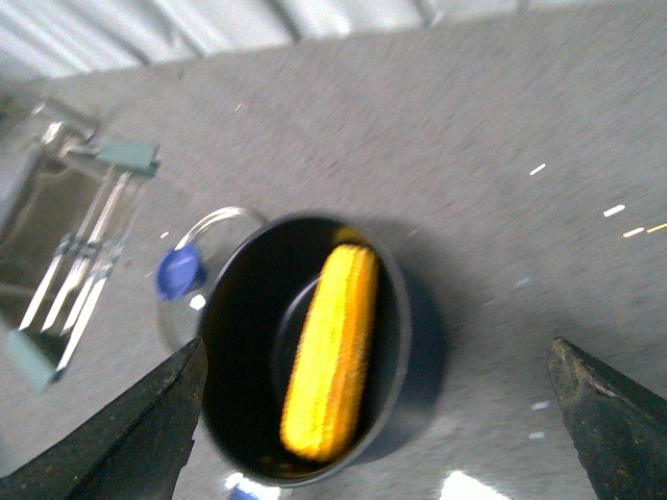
Point (x=583, y=430) has a depth from the camera of 8.8 centimeters.
Point (x=82, y=269) has a depth from the camera of 64.5 centimeters.
The metal rack at (x=74, y=239) has a depth from the camera of 69.6 centimeters.
The pot at (x=400, y=302) has a depth from the camera of 22.7 centimeters.
The corn at (x=328, y=354) has a depth from the camera of 28.4 centimeters.
Point (x=280, y=245) has a depth from the camera of 33.0 centimeters.
